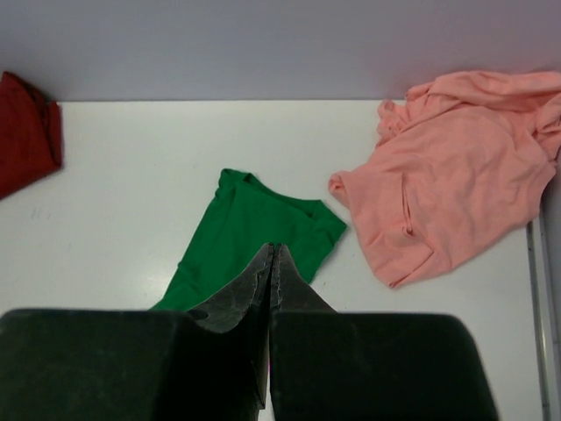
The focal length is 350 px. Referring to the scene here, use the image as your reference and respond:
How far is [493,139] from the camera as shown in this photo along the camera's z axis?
0.485 metres

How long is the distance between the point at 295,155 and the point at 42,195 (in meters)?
0.503

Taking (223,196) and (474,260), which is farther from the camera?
(223,196)

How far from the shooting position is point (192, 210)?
58.6 cm

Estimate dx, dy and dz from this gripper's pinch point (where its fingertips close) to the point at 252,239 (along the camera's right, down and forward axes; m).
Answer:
(-0.050, 0.029, 0.388)

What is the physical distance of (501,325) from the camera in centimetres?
43.4

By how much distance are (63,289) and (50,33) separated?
1.396 ft

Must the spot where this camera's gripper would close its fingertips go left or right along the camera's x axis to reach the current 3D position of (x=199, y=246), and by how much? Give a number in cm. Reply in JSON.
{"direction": "left", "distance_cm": 13.4}

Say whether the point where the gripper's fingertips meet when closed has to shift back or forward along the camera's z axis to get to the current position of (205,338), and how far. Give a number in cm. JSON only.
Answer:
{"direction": "back", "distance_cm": 10.7}

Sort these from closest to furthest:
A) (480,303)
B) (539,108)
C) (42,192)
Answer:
(480,303) < (539,108) < (42,192)

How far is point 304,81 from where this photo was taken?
58.2 centimetres

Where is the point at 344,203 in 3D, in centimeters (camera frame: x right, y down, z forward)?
(8.8, -0.7, 52.9)

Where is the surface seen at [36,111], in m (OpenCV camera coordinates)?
(-0.518, -0.199, 0.702)

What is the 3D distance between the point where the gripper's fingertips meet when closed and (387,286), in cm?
37.1

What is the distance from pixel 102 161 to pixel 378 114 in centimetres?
52.4

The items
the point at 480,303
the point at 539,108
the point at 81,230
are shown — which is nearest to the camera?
the point at 480,303

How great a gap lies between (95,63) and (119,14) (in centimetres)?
15.1

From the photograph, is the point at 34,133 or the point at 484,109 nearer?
the point at 484,109

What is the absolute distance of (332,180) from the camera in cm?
53.1

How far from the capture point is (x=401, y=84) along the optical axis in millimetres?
555

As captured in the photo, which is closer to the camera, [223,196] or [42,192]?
[223,196]

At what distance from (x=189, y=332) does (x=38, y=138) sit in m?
0.824

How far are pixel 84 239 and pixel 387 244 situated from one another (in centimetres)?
51.6

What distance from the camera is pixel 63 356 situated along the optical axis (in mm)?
31

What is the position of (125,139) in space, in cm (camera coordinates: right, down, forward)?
(-31.9, -13.7, 67.6)

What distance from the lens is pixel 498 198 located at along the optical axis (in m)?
0.476

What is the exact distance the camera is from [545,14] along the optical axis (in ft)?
1.342
